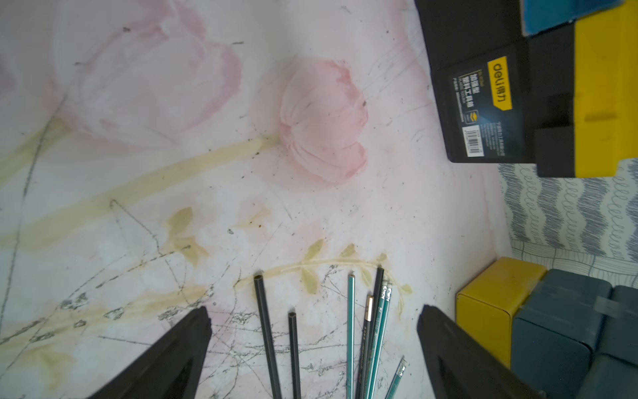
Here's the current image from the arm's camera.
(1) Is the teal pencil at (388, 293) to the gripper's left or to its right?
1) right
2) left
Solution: 1
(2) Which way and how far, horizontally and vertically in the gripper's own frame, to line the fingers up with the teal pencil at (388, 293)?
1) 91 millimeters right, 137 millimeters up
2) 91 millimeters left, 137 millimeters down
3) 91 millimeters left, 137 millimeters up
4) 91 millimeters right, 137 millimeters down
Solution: 4
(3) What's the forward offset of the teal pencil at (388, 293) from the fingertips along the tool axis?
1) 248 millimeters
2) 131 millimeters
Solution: 2
